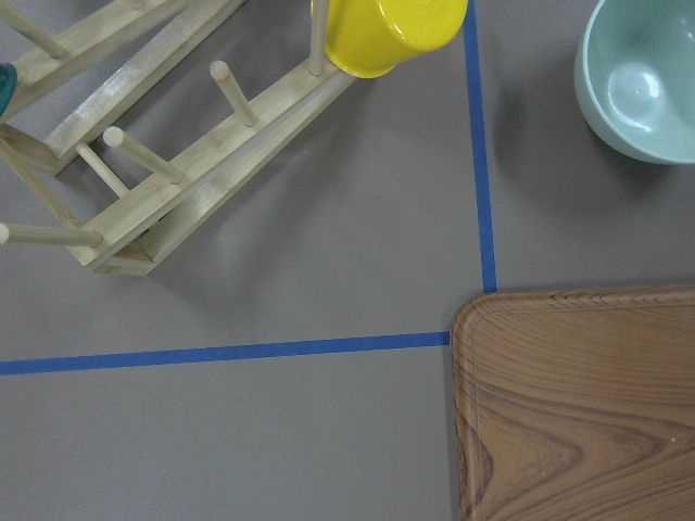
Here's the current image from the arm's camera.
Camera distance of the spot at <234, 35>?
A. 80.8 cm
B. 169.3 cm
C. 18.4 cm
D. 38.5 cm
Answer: D.
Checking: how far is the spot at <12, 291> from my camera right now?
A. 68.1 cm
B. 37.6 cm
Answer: B.
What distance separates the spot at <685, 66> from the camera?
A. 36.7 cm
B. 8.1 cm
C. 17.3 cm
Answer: A.
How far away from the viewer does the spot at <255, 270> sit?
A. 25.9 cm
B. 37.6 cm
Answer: B.
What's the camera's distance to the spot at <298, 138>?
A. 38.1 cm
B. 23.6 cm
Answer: A.
